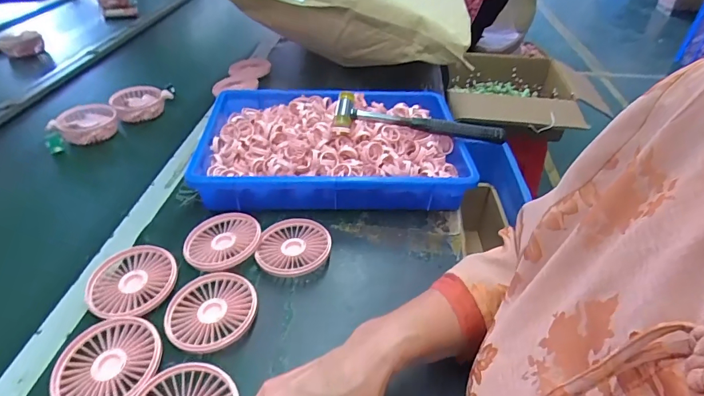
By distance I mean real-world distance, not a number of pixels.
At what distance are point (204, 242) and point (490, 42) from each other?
1701mm

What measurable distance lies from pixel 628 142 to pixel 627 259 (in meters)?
0.084

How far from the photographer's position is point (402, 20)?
0.699m

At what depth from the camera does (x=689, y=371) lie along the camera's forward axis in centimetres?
14.3

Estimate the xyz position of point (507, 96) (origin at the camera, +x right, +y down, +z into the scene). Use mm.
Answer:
(444, -288, 1161)

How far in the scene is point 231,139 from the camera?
56.6cm

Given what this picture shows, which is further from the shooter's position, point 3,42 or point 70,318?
point 3,42

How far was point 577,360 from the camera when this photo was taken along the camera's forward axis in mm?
207

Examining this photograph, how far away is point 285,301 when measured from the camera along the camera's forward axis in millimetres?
432

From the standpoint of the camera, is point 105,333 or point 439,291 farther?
point 105,333

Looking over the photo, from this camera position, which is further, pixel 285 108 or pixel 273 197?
pixel 285 108

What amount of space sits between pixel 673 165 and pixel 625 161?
3.9cm

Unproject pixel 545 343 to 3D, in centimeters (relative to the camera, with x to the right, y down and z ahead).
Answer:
(11.0, 8.3, 23.1)

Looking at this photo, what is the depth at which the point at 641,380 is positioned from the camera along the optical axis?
0.546 ft

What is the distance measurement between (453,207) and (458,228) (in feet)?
0.118

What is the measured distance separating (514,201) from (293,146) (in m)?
0.669

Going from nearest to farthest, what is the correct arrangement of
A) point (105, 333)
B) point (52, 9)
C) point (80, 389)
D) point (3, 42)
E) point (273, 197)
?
1. point (80, 389)
2. point (105, 333)
3. point (273, 197)
4. point (3, 42)
5. point (52, 9)

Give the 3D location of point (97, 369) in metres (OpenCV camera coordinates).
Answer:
(-0.226, 0.152, 0.360)

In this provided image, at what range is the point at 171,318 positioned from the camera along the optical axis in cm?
40.4

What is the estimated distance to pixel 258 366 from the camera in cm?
37.5

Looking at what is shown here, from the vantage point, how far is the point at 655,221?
0.198 m

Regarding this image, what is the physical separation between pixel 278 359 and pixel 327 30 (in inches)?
23.56

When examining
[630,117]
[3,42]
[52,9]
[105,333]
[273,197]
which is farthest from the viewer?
[52,9]
